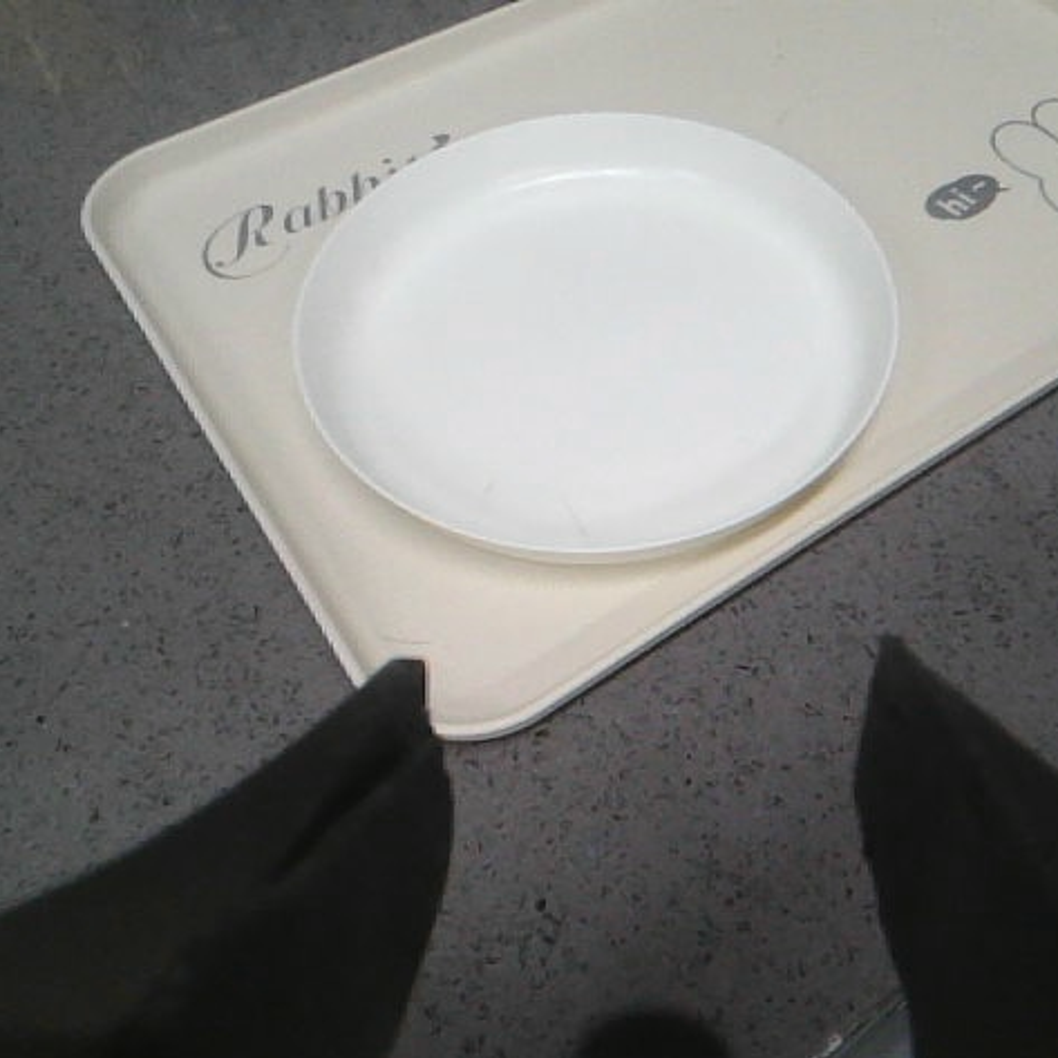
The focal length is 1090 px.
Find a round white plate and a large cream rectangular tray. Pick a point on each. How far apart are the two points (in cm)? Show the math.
Round white plate: pixel (589, 336), depth ≈ 35.2 cm
Large cream rectangular tray: pixel (983, 124), depth ≈ 41.4 cm
Offset across the image ≈ 16.8 cm
Depth offset = 41.4 − 35.2 = 6.2 cm
Straight-line distance = √(offset across the image² + depth offset²) = √(16.8² + 6.2²) = 17.9 cm
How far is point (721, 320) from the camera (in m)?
0.355
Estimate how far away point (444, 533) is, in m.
0.312
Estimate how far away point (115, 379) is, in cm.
35.0
